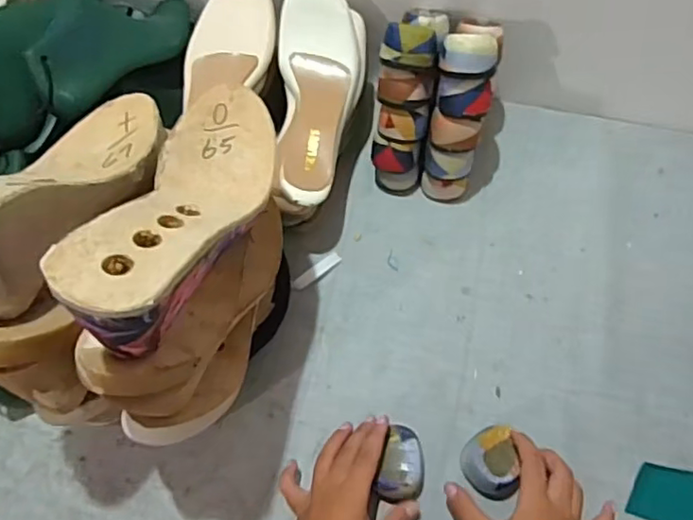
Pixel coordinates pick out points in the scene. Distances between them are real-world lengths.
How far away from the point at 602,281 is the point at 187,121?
458 millimetres

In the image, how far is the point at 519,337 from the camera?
2.086 feet

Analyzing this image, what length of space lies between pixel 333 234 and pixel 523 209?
21.6 cm

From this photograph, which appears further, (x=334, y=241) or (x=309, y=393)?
(x=334, y=241)

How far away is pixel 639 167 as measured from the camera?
71.3cm

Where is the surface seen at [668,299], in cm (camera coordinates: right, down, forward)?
(33.8, 4.1, 65.1)

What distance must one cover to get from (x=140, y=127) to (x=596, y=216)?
492 mm

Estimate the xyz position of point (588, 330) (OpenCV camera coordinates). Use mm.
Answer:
(249, 72, 638)

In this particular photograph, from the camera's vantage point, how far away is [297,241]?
668 millimetres

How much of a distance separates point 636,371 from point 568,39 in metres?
0.350

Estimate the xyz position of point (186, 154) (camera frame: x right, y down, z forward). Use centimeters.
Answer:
(-11.8, -7.8, 45.2)

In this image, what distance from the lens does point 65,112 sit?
59.5 centimetres

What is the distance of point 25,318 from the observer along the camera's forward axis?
0.393 meters

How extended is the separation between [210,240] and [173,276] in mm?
46

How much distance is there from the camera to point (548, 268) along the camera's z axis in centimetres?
66.8

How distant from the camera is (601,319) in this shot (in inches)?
25.32

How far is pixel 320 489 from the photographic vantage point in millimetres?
531

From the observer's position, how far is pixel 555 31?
2.106 feet

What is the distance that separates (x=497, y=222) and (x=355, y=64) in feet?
0.764

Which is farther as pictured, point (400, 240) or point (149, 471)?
point (400, 240)

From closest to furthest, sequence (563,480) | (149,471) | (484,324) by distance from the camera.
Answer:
(563,480), (149,471), (484,324)

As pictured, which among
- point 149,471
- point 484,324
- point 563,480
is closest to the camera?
point 563,480

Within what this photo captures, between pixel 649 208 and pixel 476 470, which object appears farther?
pixel 649 208
